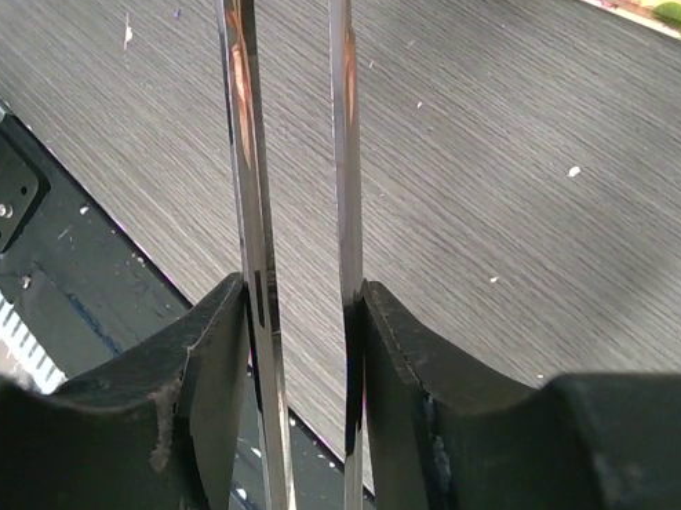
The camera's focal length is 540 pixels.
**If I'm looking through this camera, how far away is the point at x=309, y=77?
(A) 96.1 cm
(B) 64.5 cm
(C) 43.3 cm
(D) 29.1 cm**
(D) 29.1 cm

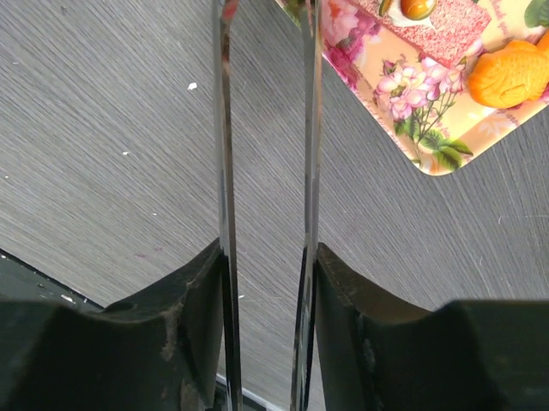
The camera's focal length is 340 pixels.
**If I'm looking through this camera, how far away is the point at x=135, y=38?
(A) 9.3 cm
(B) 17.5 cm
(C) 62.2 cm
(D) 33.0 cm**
(B) 17.5 cm

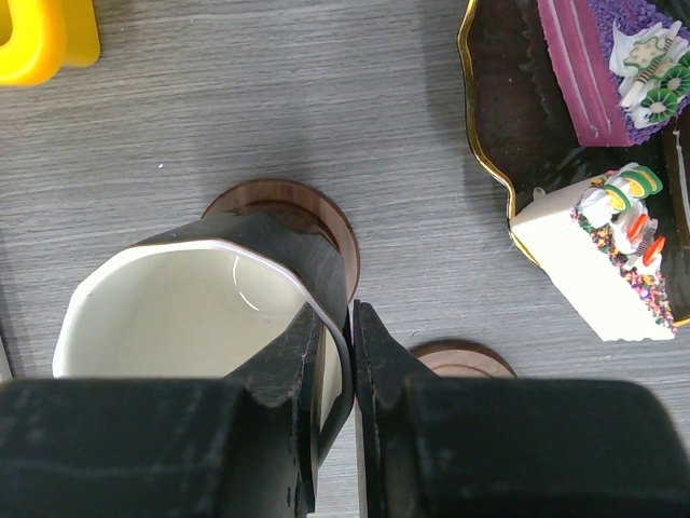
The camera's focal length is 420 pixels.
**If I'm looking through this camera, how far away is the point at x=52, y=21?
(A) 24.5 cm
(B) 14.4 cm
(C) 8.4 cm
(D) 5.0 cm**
(B) 14.4 cm

